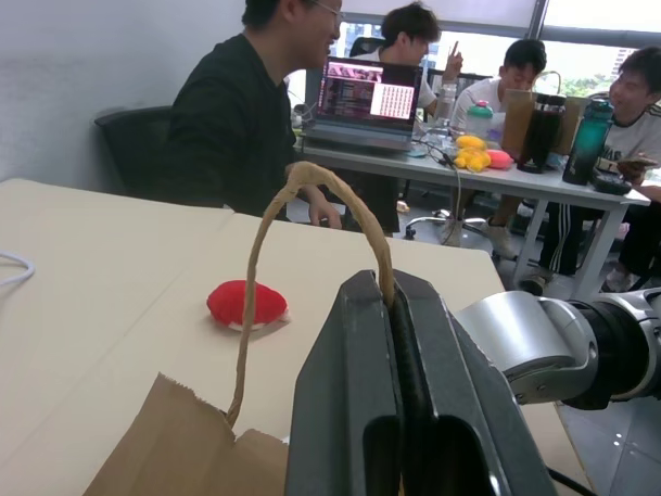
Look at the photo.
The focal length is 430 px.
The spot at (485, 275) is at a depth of 0.645 m.
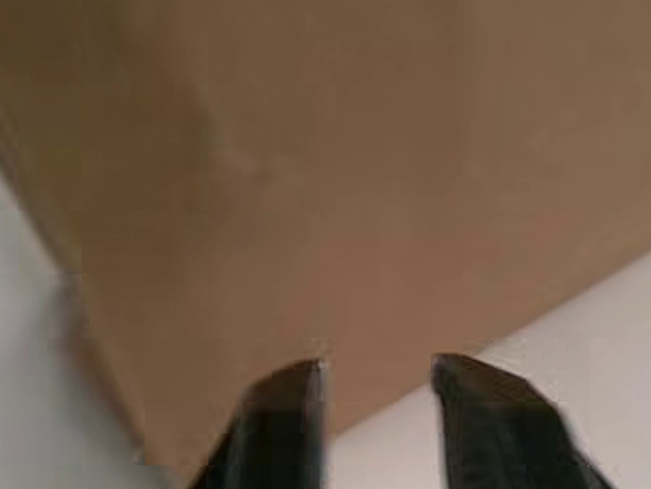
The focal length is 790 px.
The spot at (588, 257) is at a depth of 0.187 m.
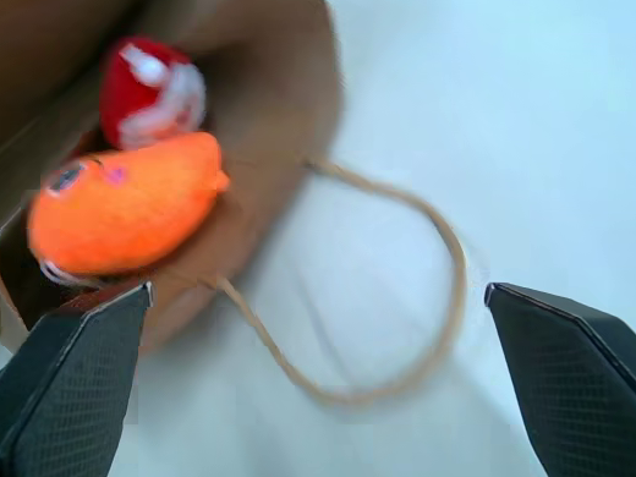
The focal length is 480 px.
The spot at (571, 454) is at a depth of 0.075 m.
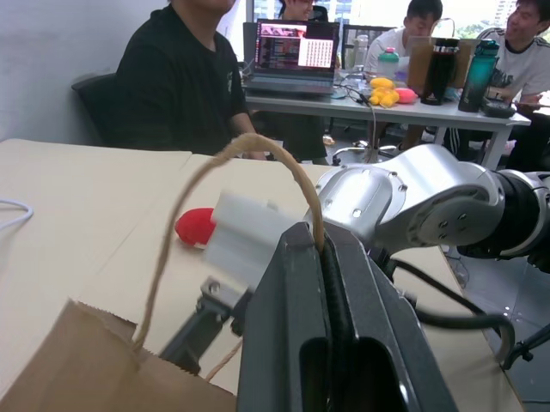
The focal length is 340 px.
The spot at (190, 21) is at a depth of 0.866 m.
